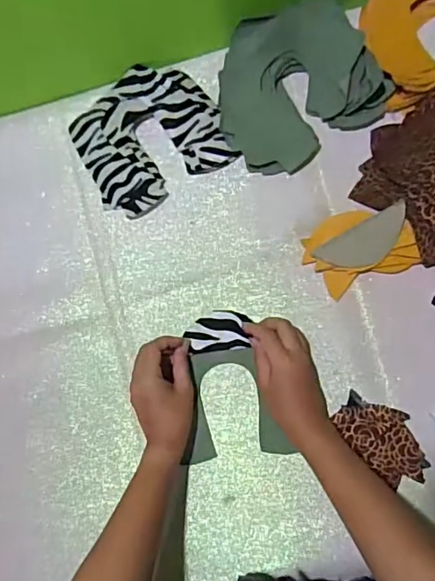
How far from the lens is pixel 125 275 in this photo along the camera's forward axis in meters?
0.586

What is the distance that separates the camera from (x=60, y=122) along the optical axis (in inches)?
25.57

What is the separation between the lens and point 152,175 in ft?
1.988

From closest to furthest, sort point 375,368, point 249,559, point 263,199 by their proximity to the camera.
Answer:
point 249,559, point 375,368, point 263,199

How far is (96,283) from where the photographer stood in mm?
585

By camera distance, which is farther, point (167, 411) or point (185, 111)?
point (185, 111)

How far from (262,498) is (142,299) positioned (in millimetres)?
255

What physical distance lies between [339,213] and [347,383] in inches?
7.17

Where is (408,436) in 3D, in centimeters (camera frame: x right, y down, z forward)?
(19.5, 14.9, 49.9)

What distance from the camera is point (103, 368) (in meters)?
0.557

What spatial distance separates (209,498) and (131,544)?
0.424ft

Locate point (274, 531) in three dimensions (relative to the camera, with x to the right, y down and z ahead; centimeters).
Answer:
(5.9, 24.5, 48.3)

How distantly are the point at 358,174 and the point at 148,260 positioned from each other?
9.95 inches

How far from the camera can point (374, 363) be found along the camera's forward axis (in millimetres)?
527

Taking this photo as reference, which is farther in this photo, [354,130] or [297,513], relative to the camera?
[354,130]

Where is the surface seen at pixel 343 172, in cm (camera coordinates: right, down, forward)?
(14.0, -12.7, 59.5)

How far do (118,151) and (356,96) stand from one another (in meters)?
0.269

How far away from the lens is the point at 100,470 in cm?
51.7

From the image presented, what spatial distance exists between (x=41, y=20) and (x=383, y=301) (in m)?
0.487

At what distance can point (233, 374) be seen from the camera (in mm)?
536

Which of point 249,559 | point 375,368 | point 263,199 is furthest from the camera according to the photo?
point 263,199

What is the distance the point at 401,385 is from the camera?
0.523 metres

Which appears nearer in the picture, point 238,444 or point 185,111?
point 238,444
